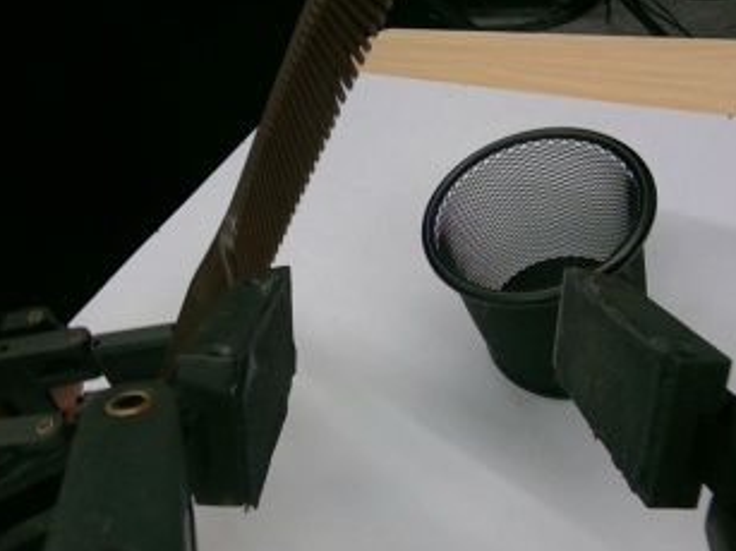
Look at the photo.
How far off is the cup seen at 538,243 from whoever took this picture? Round it.
Answer: 0.28 meters
Under 0.15 meters from the camera, the surface at 454,346? True or false?
Answer: false
Which has the larger distance to the camera, the surface at 157,300 or the surface at 650,312?
Answer: the surface at 157,300
Are the camera and the surface at 610,250 separated by more than 0.44 meters? True or false?
Answer: false
What distance is the surface at 365,214 from the camera at? Round it.
Answer: 0.39 meters
